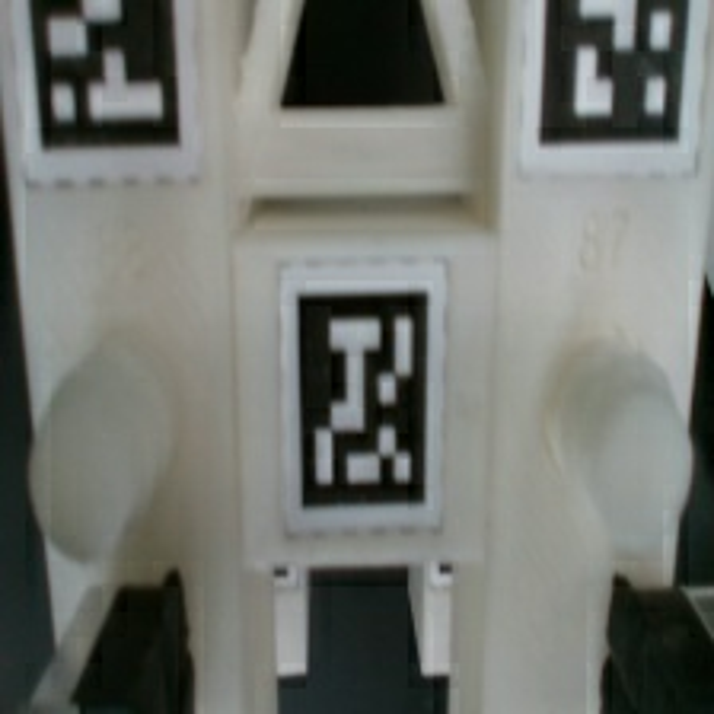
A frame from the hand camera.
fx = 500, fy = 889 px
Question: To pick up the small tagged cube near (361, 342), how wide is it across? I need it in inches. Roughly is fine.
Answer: 1in

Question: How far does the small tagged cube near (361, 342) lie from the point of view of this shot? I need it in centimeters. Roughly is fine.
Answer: 8cm

